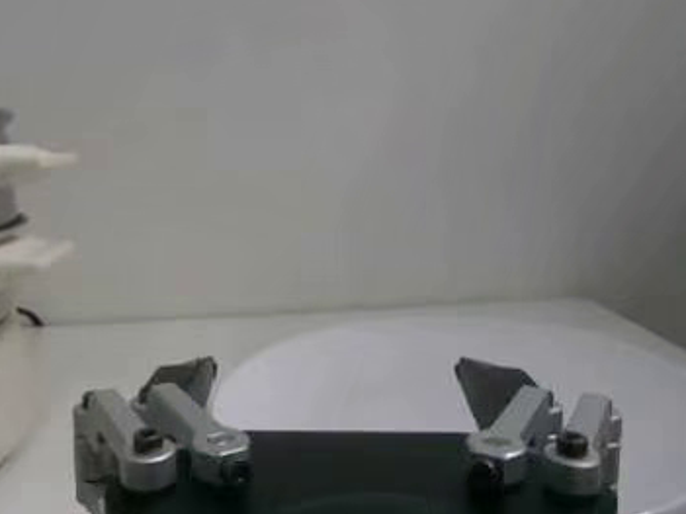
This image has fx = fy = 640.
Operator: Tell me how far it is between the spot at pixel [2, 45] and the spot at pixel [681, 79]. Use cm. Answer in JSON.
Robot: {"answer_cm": 73.5}
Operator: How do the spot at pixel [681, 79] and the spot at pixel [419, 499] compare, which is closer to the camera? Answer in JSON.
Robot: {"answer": "spot at pixel [419, 499]"}
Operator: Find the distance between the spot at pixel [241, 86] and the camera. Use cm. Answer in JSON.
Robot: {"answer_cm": 67.3}
